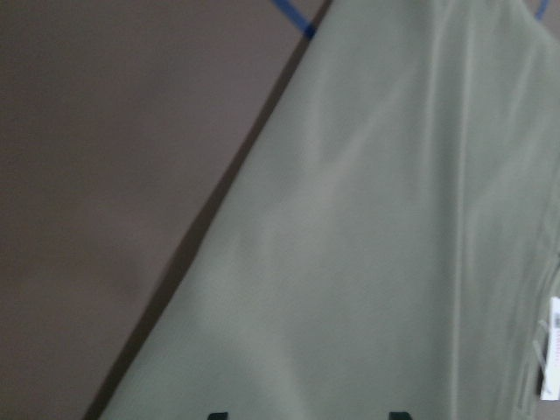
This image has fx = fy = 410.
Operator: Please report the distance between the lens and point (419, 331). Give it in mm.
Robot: ~290 mm
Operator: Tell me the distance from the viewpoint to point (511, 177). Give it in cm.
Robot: ~34.6 cm
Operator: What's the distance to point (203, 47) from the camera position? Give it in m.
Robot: ~0.218 m
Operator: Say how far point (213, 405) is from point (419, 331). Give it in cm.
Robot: ~15.5 cm
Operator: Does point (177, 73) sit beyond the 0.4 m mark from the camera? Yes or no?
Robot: No
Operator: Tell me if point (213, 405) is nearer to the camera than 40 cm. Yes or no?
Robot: Yes
